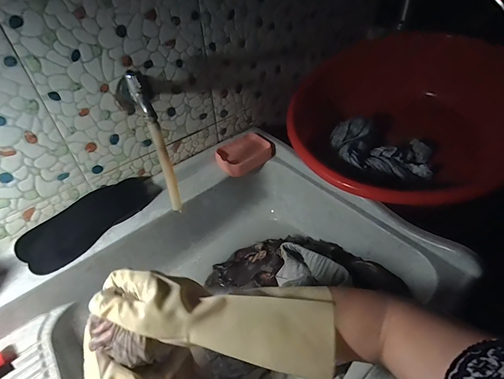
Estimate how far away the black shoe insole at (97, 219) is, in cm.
58.6
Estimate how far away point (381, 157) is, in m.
0.71
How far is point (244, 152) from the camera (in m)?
0.71
